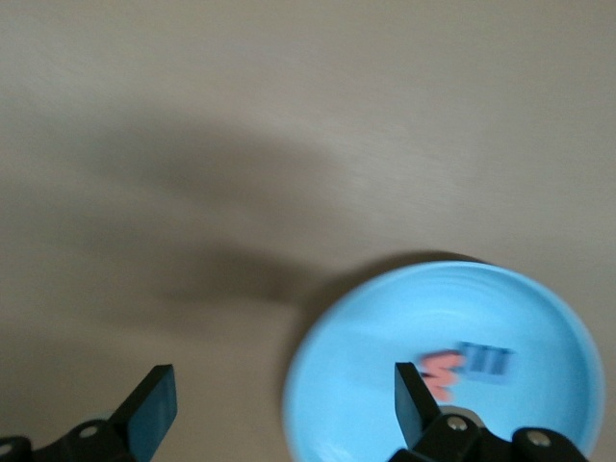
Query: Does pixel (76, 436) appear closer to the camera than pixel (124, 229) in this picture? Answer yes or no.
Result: yes
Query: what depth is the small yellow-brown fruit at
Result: No small yellow-brown fruit in view, so I can't say.
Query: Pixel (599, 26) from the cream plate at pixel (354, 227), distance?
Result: I don't see the cream plate anywhere in the frame.
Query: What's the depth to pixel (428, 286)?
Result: Estimated at 24.2cm.
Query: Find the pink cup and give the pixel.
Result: I can't spot any pink cup.
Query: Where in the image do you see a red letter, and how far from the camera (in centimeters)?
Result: (442, 372), 25.1cm
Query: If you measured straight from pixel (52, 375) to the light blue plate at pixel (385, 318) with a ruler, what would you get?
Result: About 23.0cm apart.
